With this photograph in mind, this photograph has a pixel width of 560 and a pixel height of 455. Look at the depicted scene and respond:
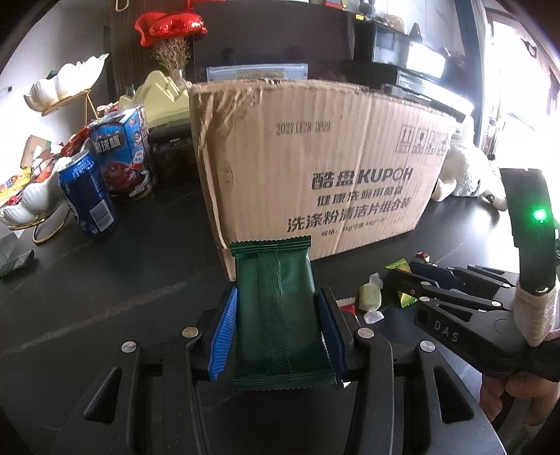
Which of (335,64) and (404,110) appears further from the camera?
(335,64)

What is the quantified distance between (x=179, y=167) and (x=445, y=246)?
1.301 ft

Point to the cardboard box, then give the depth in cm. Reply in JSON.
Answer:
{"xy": [315, 158], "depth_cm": 12.3}

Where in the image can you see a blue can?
(88, 196)

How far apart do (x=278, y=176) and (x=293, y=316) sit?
0.260 feet

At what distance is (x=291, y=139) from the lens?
0.358 ft

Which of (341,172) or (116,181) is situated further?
(116,181)

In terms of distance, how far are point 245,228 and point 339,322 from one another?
0.089 m

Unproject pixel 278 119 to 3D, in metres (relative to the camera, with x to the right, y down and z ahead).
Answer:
(0.001, -0.061, 0.099)

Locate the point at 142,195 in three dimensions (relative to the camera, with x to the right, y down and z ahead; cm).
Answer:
(-21.0, -6.6, 28.3)

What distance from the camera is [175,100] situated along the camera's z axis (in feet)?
0.995

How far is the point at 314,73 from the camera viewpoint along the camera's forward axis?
1251mm

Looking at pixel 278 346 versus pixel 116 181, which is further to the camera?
pixel 116 181

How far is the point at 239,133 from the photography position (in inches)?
3.87

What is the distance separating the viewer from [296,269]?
0.399 ft

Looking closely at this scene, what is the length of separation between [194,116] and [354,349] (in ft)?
0.405

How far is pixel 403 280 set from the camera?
0.529 feet

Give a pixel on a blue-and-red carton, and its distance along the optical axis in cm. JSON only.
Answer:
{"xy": [123, 151], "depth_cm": 22.2}

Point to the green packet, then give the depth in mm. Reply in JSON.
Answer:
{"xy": [280, 315], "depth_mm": 104}

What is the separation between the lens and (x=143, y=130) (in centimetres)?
24.0

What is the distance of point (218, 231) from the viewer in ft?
0.457
